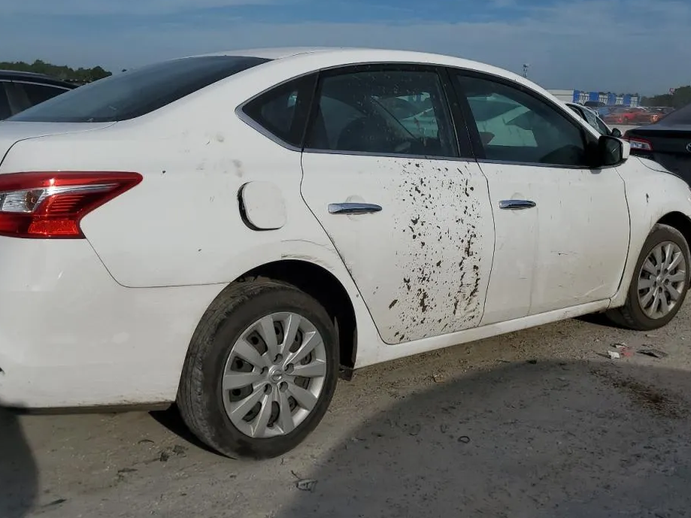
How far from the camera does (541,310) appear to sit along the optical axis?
14.0 feet

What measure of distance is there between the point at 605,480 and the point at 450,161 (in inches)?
59.3

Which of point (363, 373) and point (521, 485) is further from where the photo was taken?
point (363, 373)

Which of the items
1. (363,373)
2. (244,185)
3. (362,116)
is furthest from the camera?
(363,373)

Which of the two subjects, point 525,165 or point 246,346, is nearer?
point 246,346

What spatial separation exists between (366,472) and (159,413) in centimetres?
103

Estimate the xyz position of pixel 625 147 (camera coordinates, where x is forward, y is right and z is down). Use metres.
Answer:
(4.52, 1.54, -0.62)

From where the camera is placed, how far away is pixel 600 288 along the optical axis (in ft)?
15.0

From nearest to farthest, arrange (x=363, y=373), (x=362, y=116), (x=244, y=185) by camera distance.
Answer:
(x=244, y=185) → (x=362, y=116) → (x=363, y=373)

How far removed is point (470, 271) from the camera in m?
3.74

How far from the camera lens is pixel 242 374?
3013 millimetres

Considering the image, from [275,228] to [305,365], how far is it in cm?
60

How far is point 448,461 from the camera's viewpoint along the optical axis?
3275mm

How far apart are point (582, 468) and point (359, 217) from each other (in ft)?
4.40

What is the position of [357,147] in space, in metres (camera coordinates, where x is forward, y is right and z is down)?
(3.41, 0.05, -0.48)

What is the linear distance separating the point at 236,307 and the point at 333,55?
4.20 ft

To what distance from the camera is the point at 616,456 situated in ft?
11.1

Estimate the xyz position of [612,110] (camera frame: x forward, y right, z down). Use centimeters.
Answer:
(2002, 654, -366)

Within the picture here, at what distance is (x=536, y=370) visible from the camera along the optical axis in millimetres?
4378

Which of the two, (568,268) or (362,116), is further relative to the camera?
(568,268)

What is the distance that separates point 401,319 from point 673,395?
154cm

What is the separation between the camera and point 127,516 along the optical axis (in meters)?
2.77

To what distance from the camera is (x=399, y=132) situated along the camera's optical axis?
360 cm
